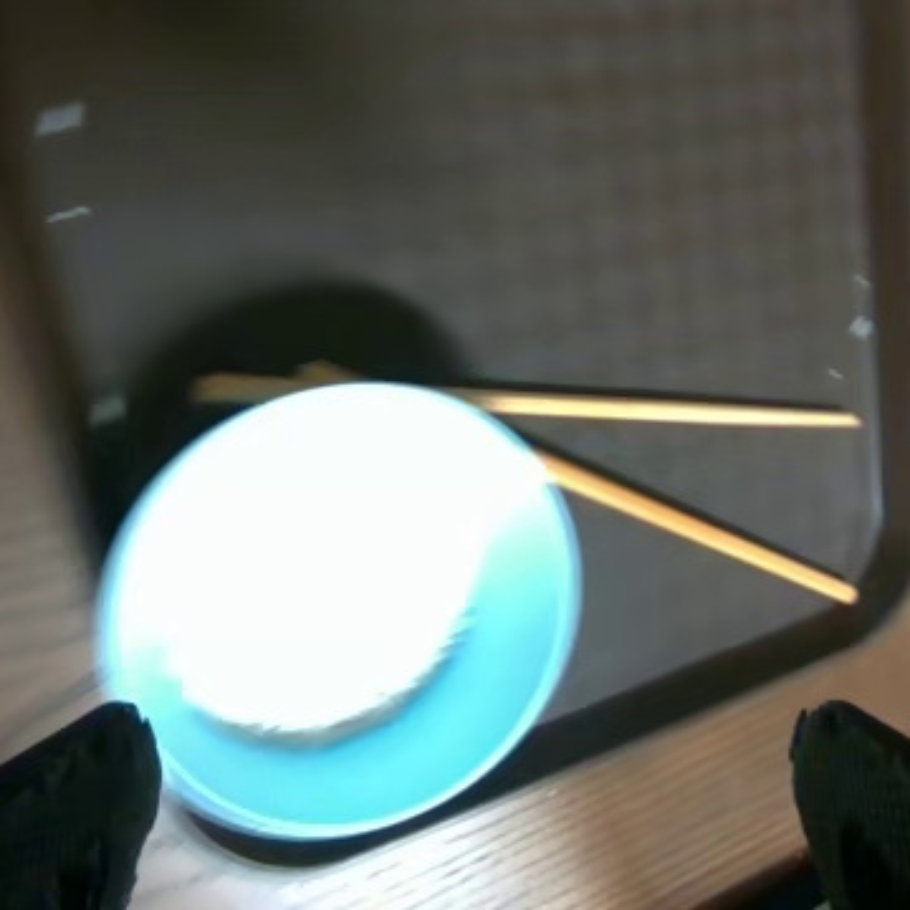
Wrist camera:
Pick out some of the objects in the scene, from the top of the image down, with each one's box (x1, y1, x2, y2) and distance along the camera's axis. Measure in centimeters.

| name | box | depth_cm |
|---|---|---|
| wooden chopstick | [192, 364, 857, 604] | 23.4 |
| light blue bowl | [99, 440, 581, 839] | 24.8 |

